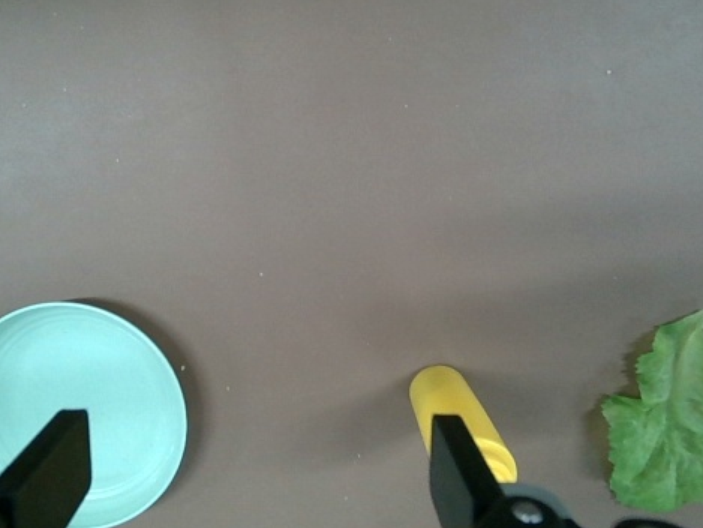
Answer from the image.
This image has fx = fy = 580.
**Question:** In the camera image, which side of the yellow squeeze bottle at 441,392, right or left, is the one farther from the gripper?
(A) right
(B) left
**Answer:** A

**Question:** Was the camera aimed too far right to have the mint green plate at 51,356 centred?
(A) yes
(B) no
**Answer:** A

